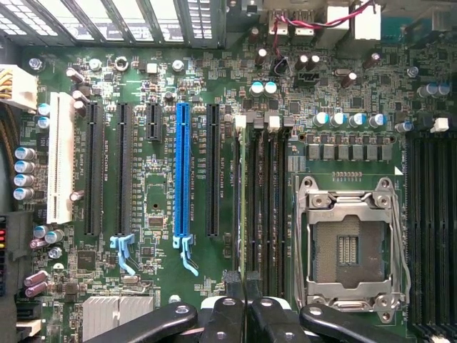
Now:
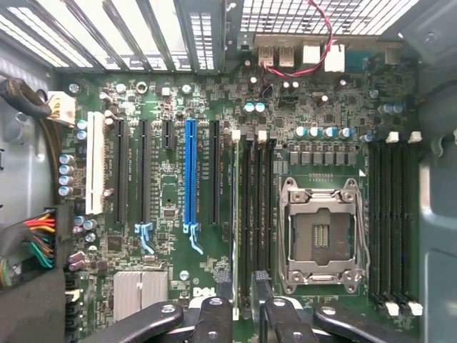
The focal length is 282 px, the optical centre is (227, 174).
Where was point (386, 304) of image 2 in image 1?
[433, 338]
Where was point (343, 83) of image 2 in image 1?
[376, 57]
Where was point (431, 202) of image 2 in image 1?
out of view
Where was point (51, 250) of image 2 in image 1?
[0, 271]
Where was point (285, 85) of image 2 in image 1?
[303, 59]
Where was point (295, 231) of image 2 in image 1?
[315, 245]
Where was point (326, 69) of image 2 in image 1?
[357, 37]
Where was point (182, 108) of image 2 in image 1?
[172, 90]
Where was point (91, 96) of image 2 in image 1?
[57, 74]
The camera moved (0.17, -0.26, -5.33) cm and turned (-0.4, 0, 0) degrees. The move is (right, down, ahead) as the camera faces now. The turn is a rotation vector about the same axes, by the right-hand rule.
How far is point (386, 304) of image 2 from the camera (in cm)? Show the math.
Match in image 1: (433, 338)
Lens distortion: small
Corrected for the turn = (433, 338) rotated by (0.4, 0, 0) degrees = (432, 335)
Parallax in x = 432 - 386 = 46 px
Pixels from centre = 432 - 227 = 205 px
Depth = (focal length * move right - pixels from centre * move ahead) / parallax = (282 * 0.17 - 205 * (-5.33)) / 46 = (47.94 - (-1092.65)) / 46 = 1140.59 / 46 = 24.8 cm
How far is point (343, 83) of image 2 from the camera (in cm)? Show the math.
Match in image 1: (376, 57)
Lens distortion: small
Corrected for the turn = (376, 57) rotated by (0.4, 0, 0) degrees = (376, 55)
Parallax in x = 376 - 343 = 33 px
Pixels from centre = 376 - 227 = 149 px
Depth = (focal length * move right - pixels from centre * move ahead) / parallax = (282 * 0.17 - 149 * (-5.33)) / 33 = (47.94 - (-794.17)) / 33 = 842.11 / 33 = 25.5 cm
